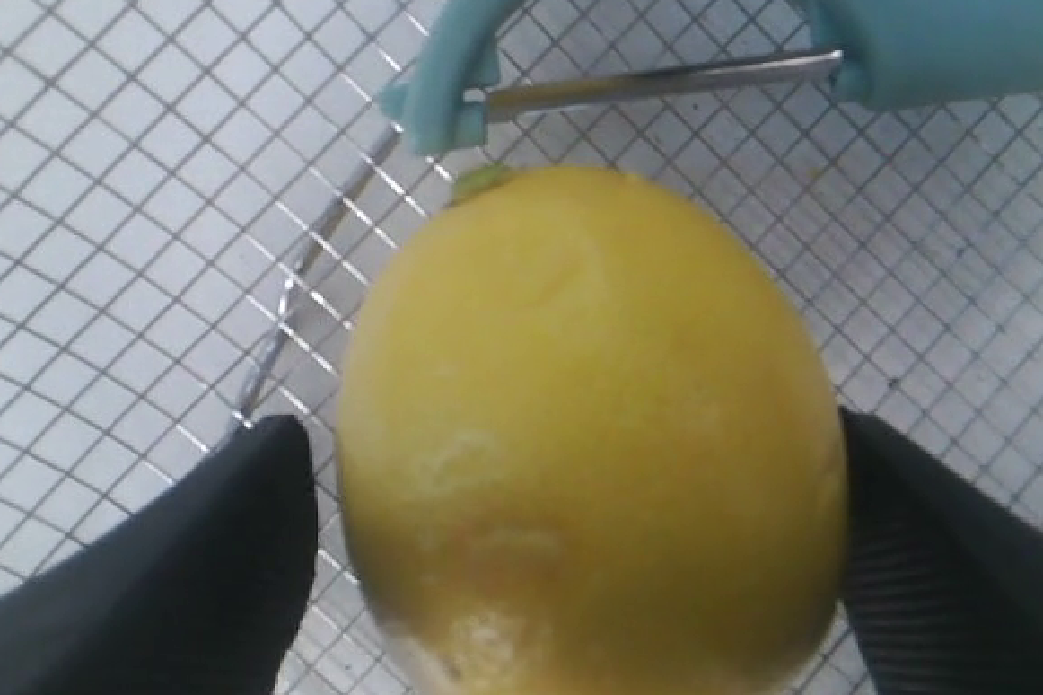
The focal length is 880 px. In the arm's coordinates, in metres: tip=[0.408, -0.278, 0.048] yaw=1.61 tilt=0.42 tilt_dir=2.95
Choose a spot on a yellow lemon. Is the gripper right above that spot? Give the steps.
Yellow lemon: pixel (591, 442)
Where the gripper would land: (571, 478)
Gap right in the picture ~ -0.003 m
Gap up in the picture ~ 0.011 m
Picture right, in the arm's axes = (cos(yaw), sin(yaw)) = (cos(1.61), sin(1.61)) = (-0.039, 0.999)
Picture up, in the arm's axes = (-sin(yaw), cos(yaw)) = (-0.999, -0.039)
Move = gap right * picture right + gap up * picture up = -0.003 * (-0.039, 0.999) + 0.011 * (-0.999, -0.039) = (-0.011, -0.003) m
Target = tip + move = (0.408, -0.278) + (-0.011, -0.003) = (0.397, -0.281) m
Length of the move = sqrt((-0.011)**2 + (-0.003)**2) = 0.011 m
Lined up (within 0.02 m)? 0.011 < 0.02, so yes
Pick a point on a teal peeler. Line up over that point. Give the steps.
Teal peeler: pixel (848, 2)
Where the gripper would land: (571, 478)
Gap right in the picture ~ 0.037 m
Gap up in the picture ~ 0.065 m
Picture right, in the arm's axes = (cos(yaw), sin(yaw)) = (cos(1.61), sin(1.61)) = (-0.039, 0.999)
Picture up, in the arm's axes = (-sin(yaw), cos(yaw)) = (-0.999, -0.039)
Move = gap right * picture right + gap up * picture up = 0.037 * (-0.039, 0.999) + 0.065 * (-0.999, -0.039) = (-0.066, 0.034) m
Target = tip + move = (0.408, -0.278) + (-0.066, 0.034) = (0.342, -0.244) m
Length of the move = sqrt((-0.066)**2 + 0.034**2) = 0.074 m
Lined up before the move (within 0.02 m)? 0.074 >= 0.02, so no
